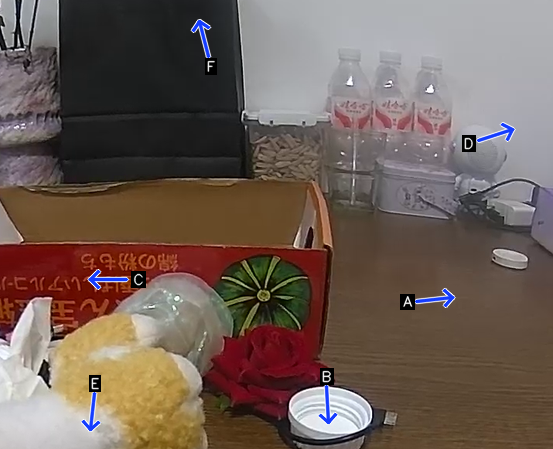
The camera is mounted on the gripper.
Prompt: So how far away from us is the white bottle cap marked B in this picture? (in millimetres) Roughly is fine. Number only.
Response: 264

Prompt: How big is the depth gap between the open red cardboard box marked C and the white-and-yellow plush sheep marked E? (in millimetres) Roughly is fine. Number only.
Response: 150

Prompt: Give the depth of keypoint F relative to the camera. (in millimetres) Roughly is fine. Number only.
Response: 765

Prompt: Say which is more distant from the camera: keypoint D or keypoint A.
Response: keypoint D

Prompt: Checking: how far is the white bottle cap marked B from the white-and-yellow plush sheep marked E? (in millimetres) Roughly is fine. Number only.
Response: 119

